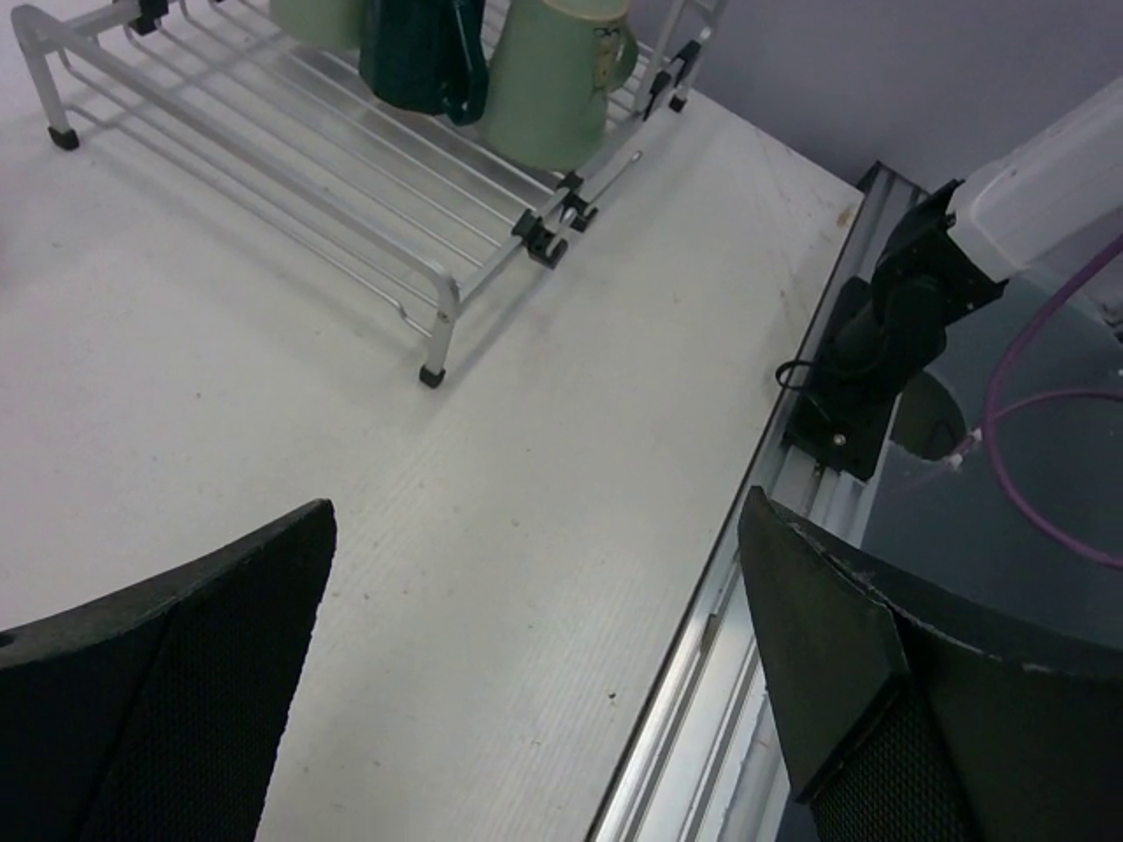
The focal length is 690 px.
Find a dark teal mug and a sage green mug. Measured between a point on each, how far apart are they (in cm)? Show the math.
Dark teal mug: at (423, 62), depth ≈ 46.2 cm
Sage green mug: at (567, 53), depth ≈ 43.9 cm
Offset across the image ≈ 9.8 cm
Depth offset = 46.2 − 43.9 = 2.3 cm
Straight-line distance = √(offset across the image² + depth offset²) = √(9.8² + 2.3²) = 10.1 cm
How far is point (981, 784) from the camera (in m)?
0.063
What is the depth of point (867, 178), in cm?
72.1
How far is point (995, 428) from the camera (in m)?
0.562
